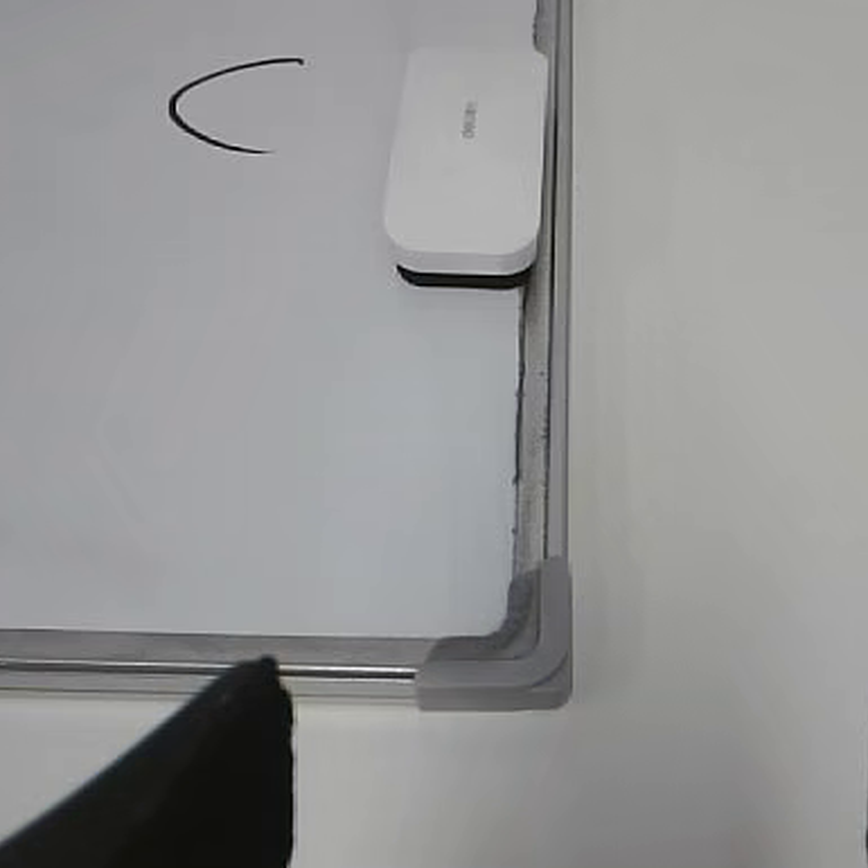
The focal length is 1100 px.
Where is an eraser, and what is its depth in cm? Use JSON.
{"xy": [467, 156], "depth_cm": 45.4}
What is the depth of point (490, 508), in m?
0.38
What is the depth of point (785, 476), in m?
0.40
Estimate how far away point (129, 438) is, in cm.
39.3
